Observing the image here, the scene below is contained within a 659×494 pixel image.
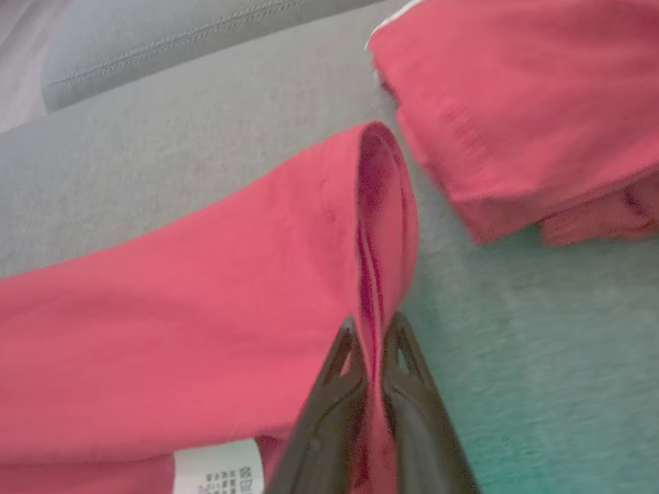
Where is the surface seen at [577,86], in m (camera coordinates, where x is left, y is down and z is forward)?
(-0.071, -0.046, 0.111)

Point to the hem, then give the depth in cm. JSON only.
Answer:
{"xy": [439, 164], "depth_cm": 13.0}

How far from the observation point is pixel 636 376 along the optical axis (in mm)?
107

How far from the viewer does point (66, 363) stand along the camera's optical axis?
147 millimetres

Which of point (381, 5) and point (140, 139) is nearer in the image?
point (140, 139)

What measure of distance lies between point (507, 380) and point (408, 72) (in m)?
0.11

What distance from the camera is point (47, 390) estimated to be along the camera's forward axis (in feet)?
0.47

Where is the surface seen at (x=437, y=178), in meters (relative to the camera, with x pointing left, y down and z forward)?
(-0.036, -0.023, 0.132)

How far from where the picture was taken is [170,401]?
12.7 centimetres

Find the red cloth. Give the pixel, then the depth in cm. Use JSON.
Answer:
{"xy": [176, 317], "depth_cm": 14.4}

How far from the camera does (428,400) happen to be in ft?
0.23

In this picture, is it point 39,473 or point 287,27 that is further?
point 287,27

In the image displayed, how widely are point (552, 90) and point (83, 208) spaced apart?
0.22 meters

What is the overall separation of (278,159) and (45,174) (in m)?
0.16

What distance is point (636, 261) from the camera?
12.7 centimetres

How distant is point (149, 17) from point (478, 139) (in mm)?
468

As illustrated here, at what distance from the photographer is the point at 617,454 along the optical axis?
98 millimetres

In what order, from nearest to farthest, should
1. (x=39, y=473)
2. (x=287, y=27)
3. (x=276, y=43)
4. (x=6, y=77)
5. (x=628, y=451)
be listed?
(x=628, y=451) < (x=39, y=473) < (x=276, y=43) < (x=287, y=27) < (x=6, y=77)

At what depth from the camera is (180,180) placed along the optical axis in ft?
0.69
